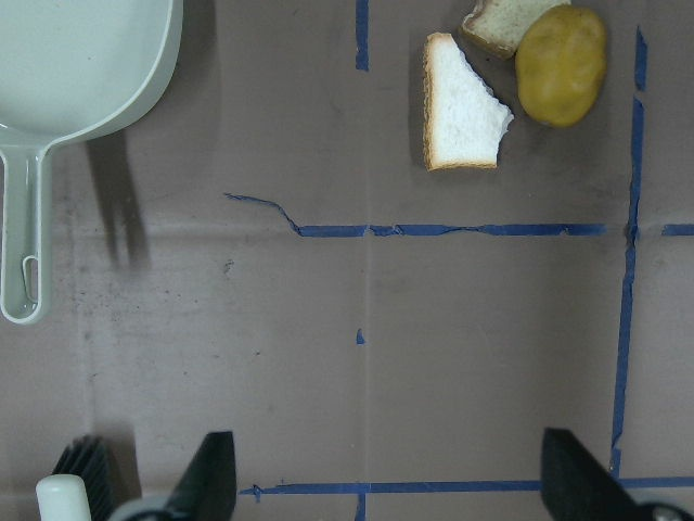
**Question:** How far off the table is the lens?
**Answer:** 43.8 cm

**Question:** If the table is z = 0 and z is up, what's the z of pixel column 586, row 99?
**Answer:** 4.2 cm

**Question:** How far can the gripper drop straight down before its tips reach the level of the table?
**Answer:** 28.6 cm

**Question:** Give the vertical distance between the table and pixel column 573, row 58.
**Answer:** 4.8 cm

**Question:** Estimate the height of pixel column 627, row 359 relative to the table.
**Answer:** 0.0 cm

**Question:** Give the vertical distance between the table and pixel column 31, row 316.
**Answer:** 9.8 cm

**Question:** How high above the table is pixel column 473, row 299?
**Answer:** 0.0 cm

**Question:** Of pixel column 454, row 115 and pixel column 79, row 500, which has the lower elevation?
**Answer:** pixel column 454, row 115

